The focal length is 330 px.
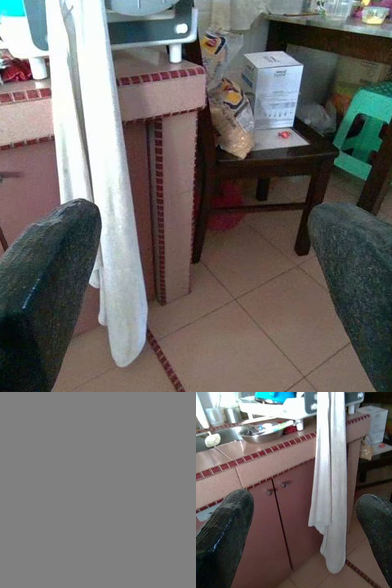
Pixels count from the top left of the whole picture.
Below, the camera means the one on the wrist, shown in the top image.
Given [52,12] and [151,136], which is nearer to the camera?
[52,12]

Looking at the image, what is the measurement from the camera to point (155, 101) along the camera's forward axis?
0.602m

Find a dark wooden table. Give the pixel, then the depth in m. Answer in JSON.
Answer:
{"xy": [349, 32], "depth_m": 1.115}

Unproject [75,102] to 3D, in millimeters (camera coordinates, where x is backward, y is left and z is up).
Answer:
(-488, 182, 141)

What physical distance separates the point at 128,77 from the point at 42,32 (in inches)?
5.76

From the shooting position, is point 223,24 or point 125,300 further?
point 223,24

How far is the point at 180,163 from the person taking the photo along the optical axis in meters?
0.737

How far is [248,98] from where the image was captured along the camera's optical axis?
102.9 cm

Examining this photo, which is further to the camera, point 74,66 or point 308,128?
point 308,128

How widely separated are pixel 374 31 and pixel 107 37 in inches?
36.49

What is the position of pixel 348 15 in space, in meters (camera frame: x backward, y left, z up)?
(-1.158, -0.523, 0.620)

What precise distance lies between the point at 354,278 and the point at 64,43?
0.488m

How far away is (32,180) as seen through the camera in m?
0.590

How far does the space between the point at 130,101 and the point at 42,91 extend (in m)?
0.144

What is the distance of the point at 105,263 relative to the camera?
25.33 inches

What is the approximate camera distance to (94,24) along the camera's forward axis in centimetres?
44.7

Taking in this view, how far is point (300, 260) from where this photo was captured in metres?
1.145

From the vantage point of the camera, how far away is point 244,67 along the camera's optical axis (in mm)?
1054
